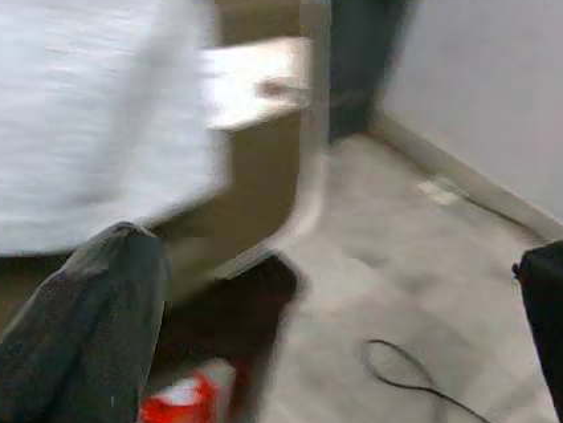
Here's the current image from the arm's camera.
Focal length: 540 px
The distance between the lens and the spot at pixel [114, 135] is 0.248 m.
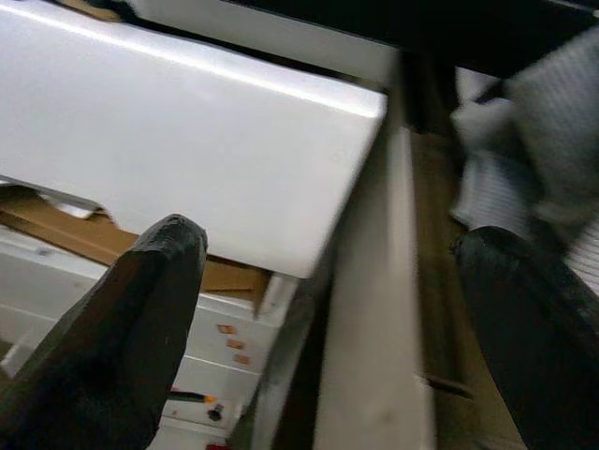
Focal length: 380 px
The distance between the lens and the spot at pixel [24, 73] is 0.202 m.
